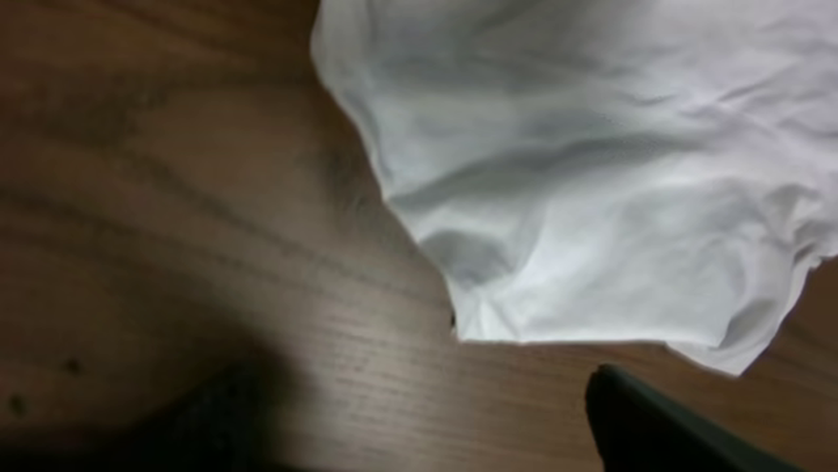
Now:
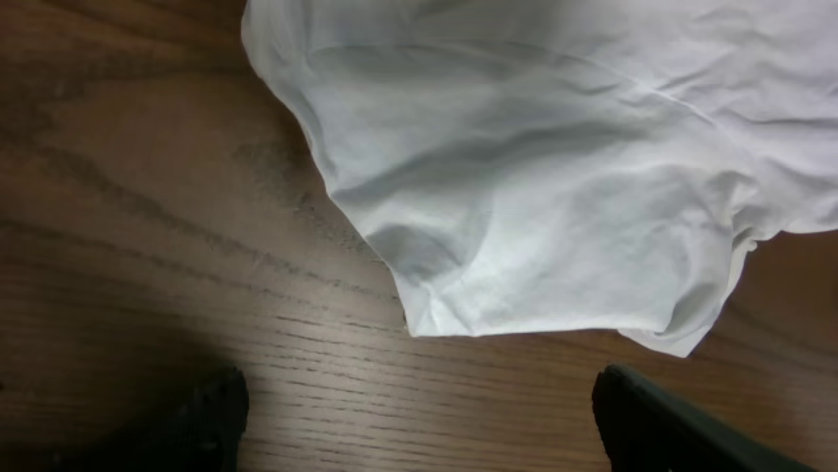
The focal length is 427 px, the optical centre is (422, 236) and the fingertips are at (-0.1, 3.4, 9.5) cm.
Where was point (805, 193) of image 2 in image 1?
out of view
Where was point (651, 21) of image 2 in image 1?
[711, 32]
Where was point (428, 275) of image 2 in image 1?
[480, 281]
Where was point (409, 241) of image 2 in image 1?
[461, 247]
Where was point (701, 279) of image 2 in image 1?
[758, 295]
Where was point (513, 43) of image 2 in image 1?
[572, 55]
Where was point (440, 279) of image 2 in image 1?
[491, 285]
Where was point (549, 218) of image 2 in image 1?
[600, 228]
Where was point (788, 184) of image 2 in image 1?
out of view
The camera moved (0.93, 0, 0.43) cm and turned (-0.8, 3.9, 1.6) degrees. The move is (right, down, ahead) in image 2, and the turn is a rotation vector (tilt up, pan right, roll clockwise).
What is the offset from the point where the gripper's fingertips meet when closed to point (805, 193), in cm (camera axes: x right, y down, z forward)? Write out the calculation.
In image 1: out of view, so can't triangulate
Depth by eye ≈ 19.4 cm
Right of the camera ≈ 17.7 cm
Down from the camera ≈ -2.0 cm
Offset = (right, down, depth) − fingertips = (17.7, -2.0, 19.4) − (-0.1, 3.4, 9.5) = (17.8, -5.4, 9.9) cm
Would closing now pinch that exact spot? no
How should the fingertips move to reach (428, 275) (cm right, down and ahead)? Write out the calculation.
In image 1: (480, 281)
Lens distortion: small
Without the rotation = (480, 281) rotated by (0.8, -3.9, -1.6) degrees = (452, 273)
Disparity in x = 452 − 428 = 24 px
Pixels from centre = 452 − 422 = 30 px
Depth = (focal length × move right − pixels from centre × move ahead) ÷ disparity = (427 × 0.93 − 30 × 0.43) ÷ 24 = (397.11 − 12.9) ÷ 24 = 384.21 ÷ 24 = 16.0 cm
Right of the camera = (x − centre x) × depth ÷ focal length = (428 − 422) × 16.0 ÷ 427 = 0.2 cm
Down from the camera = (y − centre y) × depth ÷ focal length = (275 − 236) × 16.0 ÷ 427 = 1.5 cm
Offset = (right, down, depth) − fingertips = (0.2, 1.5, 16.0) − (-0.1, 3.4, 9.5) = (0.3, -1.9, 6.5) cm
Would closing now pinch that exact spot? no
